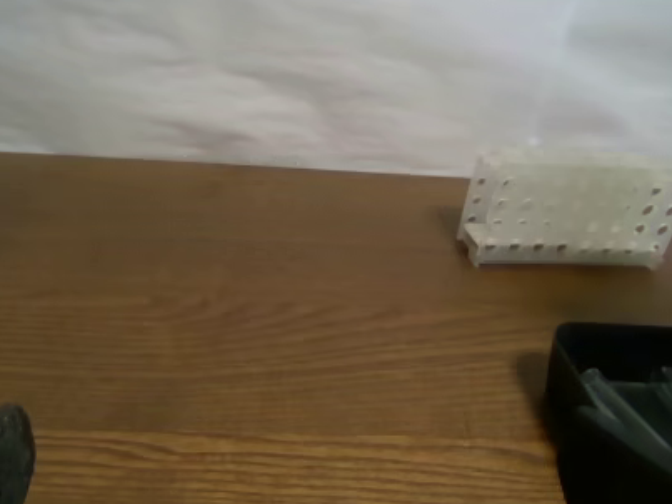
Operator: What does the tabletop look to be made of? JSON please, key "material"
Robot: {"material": "wood or wood-look laminate"}
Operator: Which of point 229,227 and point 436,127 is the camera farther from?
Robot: point 436,127
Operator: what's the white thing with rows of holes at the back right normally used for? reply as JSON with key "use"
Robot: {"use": "holding test tubes or similar small items upright"}
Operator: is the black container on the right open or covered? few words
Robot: open at the top
